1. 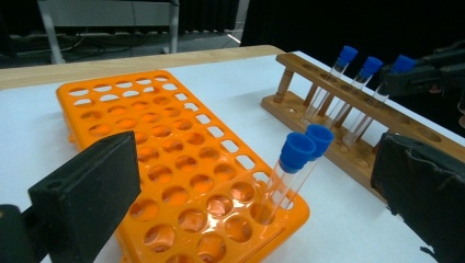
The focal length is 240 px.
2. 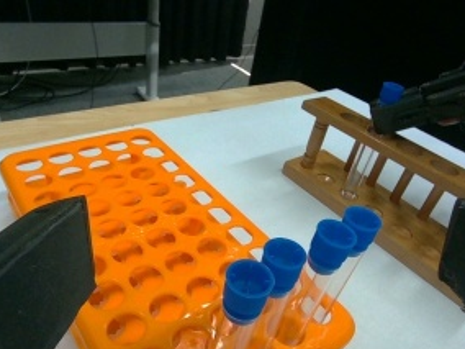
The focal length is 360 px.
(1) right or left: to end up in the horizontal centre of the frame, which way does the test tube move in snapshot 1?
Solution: Left
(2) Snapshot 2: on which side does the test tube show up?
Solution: Right
